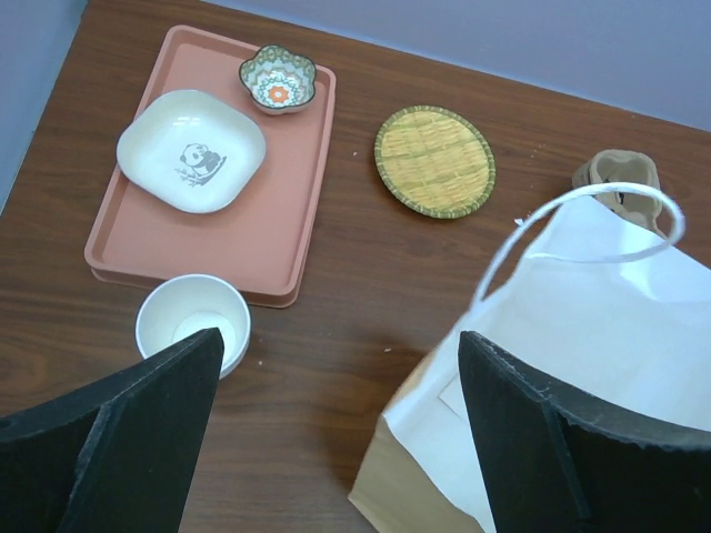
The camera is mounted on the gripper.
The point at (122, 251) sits 48cm from the camera.
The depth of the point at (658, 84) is 71cm.
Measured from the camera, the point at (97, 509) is 8cm away.
